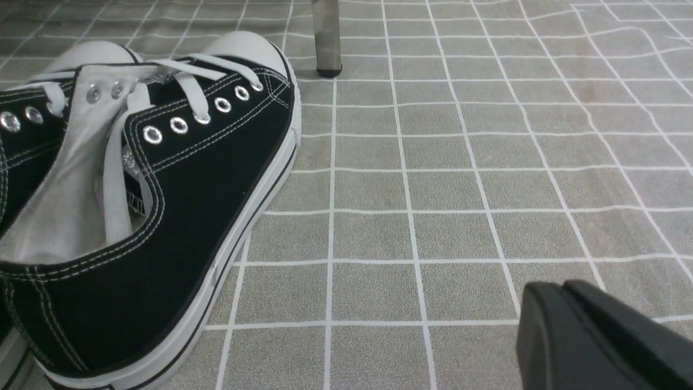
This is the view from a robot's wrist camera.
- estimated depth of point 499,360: 9.4 inches.
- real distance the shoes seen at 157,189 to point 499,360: 7.0 inches.
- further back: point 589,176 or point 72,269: Point 589,176.
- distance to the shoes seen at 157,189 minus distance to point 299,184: -3.9 inches.
